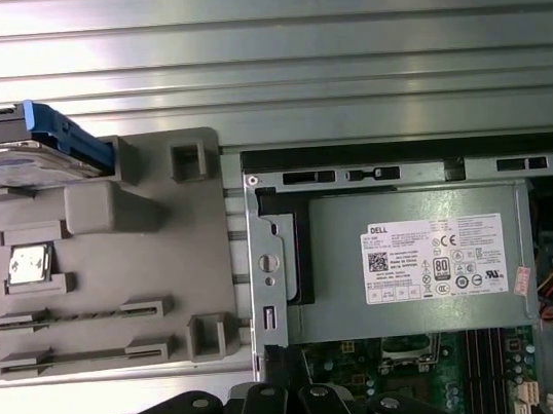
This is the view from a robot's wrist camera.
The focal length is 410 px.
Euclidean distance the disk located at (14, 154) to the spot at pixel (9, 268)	16 cm
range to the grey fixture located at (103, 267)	36 cm
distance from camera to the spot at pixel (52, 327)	35 cm
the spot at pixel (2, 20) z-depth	37 cm
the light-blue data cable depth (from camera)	no light-blue data cable in this image
